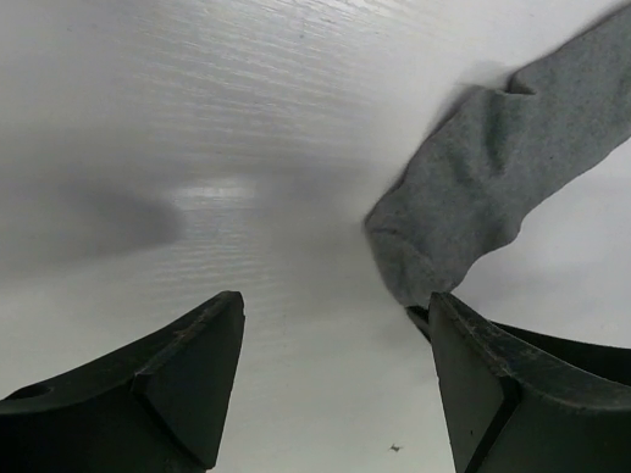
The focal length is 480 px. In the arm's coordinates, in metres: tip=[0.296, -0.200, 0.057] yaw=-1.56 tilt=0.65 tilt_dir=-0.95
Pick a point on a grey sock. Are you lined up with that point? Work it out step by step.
Grey sock: pixel (514, 144)
Where the gripper would land if lowered straight down: (273, 238)
Offset right in the picture ≈ 0.118 m
Offset up in the picture ≈ 0.019 m
Picture right, in the arm's axes = (cos(yaw), sin(yaw)) = (cos(-1.56), sin(-1.56)) = (0.011, -1.000)
Picture up, in the arm's axes = (-sin(yaw), cos(yaw)) = (1.000, 0.011)
Move = offset right × picture right + offset up × picture up = 0.118 × (0.011, -1.000) + 0.019 × (1.000, 0.011) = (0.020, -0.118) m
New position = tip + move = (0.296, -0.200) + (0.020, -0.118) = (0.316, -0.318) m
Distance to move = √(0.020² + (-0.118)²) = 0.120 m
Lined up (within 0.02 m)? 0.120 ≥ 0.02, so no
